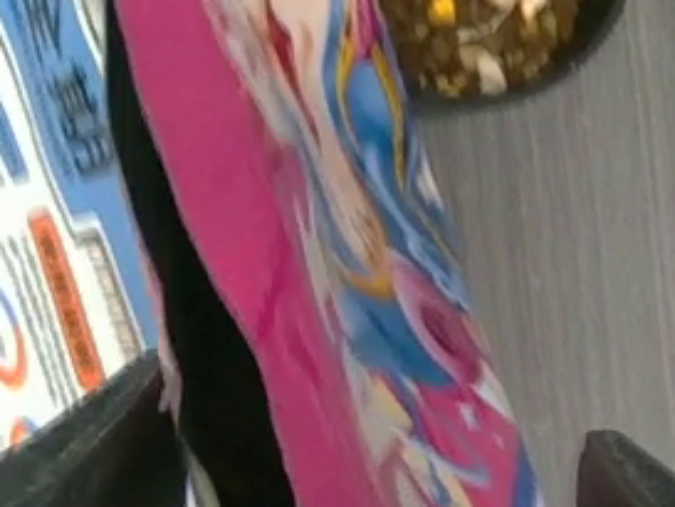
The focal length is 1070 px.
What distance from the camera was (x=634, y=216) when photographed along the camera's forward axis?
0.442m

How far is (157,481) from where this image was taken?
131 mm

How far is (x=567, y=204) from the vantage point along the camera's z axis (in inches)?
17.16

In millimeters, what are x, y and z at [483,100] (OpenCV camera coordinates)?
(52, -53, 378)

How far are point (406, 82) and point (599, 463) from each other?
0.892 feet

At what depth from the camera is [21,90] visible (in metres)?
0.169

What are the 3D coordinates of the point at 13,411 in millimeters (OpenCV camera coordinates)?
(-65, 32, 219)

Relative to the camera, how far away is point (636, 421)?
0.443 meters

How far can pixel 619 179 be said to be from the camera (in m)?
0.440

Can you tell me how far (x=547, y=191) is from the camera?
1.424 feet

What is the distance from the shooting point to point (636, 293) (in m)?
0.443

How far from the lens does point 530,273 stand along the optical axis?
17.04 inches

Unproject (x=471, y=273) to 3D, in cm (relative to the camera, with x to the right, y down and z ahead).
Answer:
(5.4, 0.8, 42.8)
